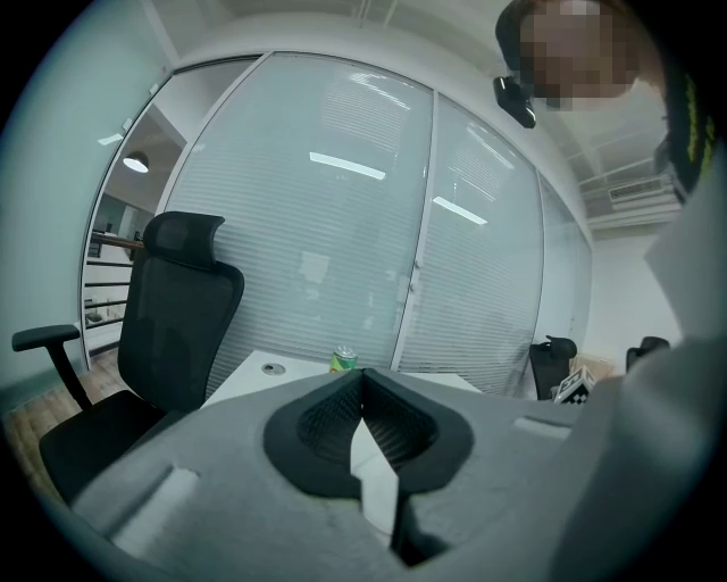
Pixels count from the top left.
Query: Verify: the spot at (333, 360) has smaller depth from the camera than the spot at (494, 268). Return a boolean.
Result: True
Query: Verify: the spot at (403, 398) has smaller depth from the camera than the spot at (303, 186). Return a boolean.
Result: True
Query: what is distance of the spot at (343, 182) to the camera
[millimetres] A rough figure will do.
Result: 594 mm.
